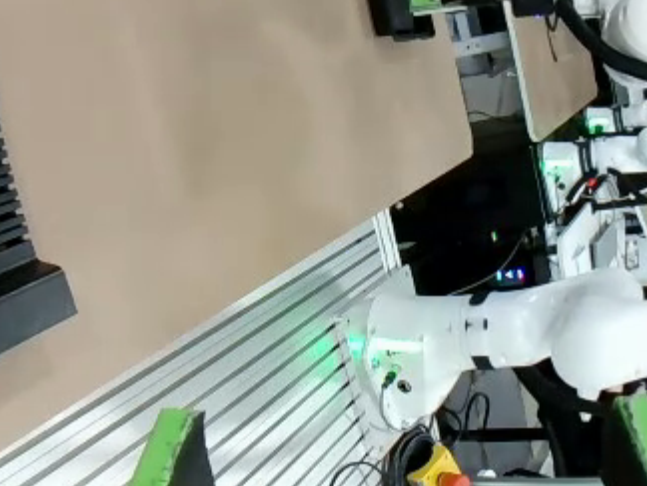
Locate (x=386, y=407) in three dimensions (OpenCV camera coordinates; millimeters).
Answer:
(88, 237, 1028)

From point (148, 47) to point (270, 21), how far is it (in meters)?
0.182

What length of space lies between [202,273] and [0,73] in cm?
23.2

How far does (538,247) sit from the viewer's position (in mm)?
2075

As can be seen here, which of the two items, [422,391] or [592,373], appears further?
[422,391]

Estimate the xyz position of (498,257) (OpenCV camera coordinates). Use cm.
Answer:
(57.9, 4.8, 236.5)

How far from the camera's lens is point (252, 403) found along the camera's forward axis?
85.4 cm

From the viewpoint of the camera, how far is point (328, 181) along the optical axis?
761mm

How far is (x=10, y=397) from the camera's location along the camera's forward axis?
41.7cm

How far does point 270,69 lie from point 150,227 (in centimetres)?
22.9

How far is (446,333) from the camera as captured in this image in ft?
3.307

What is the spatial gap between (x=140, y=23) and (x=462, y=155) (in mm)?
658

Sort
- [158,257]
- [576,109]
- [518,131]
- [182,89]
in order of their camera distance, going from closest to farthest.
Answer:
[158,257] < [182,89] < [518,131] < [576,109]

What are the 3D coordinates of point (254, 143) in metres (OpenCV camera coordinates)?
(-0.064, -0.091, 0.658)

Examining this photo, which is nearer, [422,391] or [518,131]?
[422,391]

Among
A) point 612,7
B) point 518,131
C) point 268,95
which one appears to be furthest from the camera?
point 518,131

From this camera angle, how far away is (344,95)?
2.641ft

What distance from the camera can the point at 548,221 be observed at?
200.7 cm

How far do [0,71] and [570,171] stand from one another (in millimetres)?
1834

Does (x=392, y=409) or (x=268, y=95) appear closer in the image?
(x=268, y=95)

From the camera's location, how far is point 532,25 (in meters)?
1.999

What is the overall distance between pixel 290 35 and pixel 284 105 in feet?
0.264

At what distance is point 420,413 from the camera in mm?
1079
